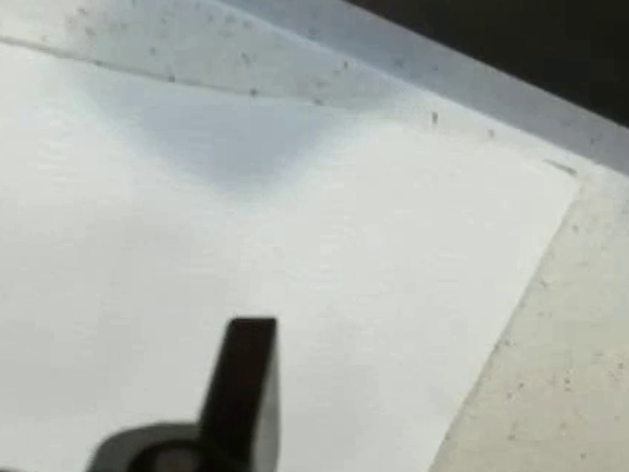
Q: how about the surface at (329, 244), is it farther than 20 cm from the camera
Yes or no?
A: yes
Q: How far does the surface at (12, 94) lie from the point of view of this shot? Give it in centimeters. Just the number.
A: 34.9
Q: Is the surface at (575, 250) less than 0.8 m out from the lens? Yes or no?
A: yes
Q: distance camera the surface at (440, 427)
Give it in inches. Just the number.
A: 18.3
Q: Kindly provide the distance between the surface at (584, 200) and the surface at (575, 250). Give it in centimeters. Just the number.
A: 2.6
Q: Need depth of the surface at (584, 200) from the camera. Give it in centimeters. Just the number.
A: 39.7
